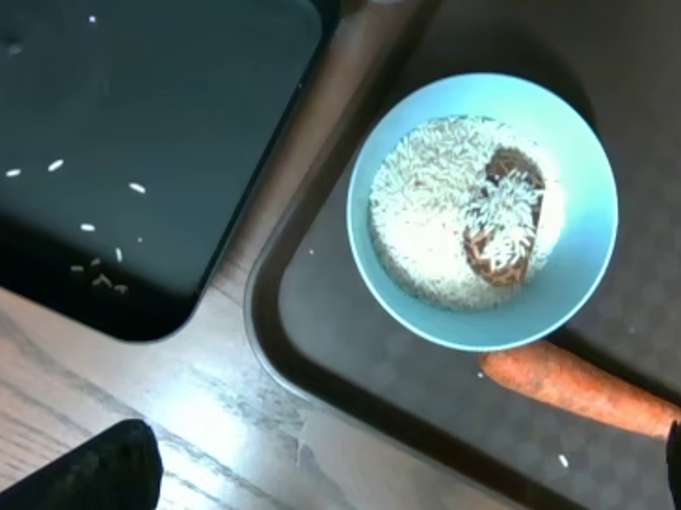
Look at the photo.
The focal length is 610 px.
Sweeping your eyes across from the left edge, would the carrot be seen before or after the midpoint?
Answer:
after
Should the operator aim the camera further left or right to push the carrot out of the frame sooner?
Answer:
left
